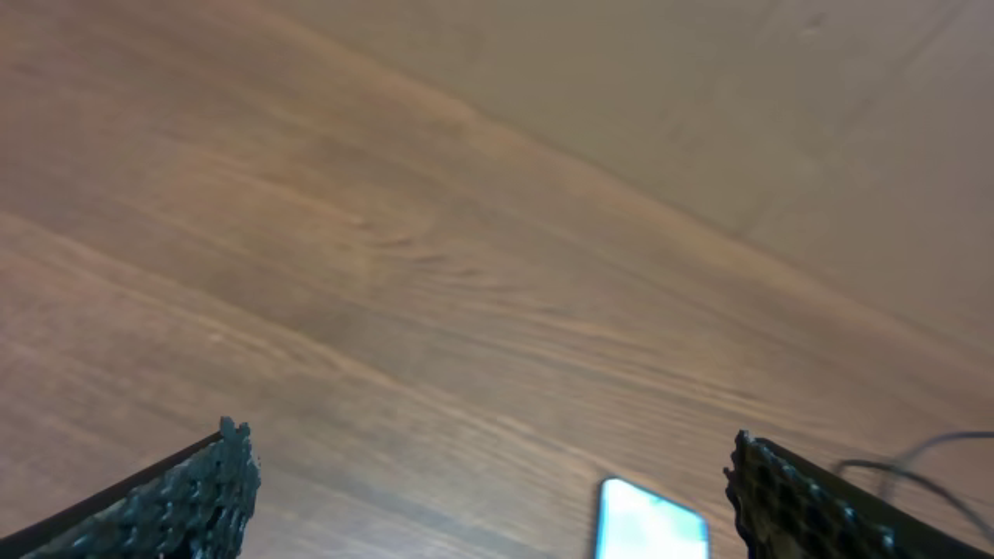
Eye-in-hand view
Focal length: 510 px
In the left-right direction, how far is the phone @ x=654, y=528 from the fingers? right 9.8 cm
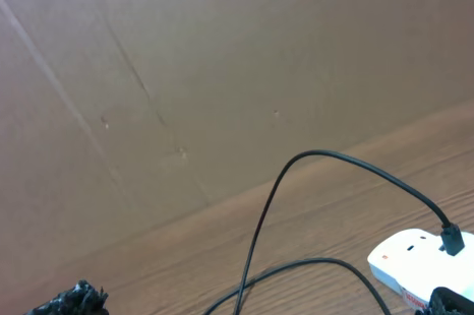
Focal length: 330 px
In the left-right direction, how far is the black plug @ x=451, y=234 from the fingers? right 13.0 cm
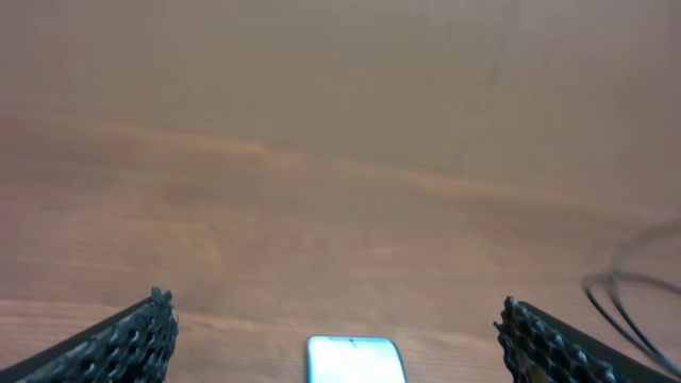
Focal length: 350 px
In the left-right direction, how far is the phone @ x=348, y=360 from the fingers? right 0.6 cm
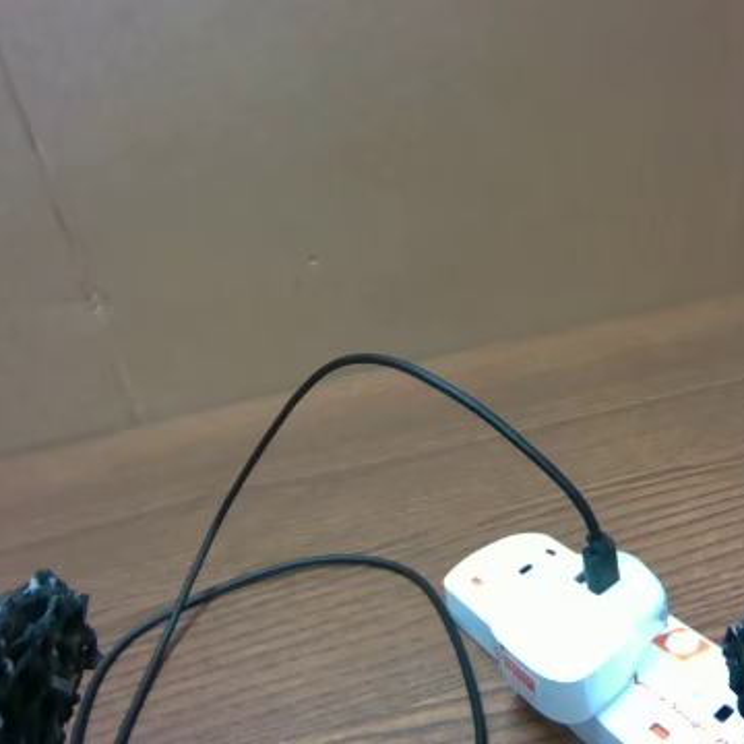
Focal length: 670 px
In the left-right direction, how far is the black plug @ x=600, y=550 from the fingers? right 6.9 cm
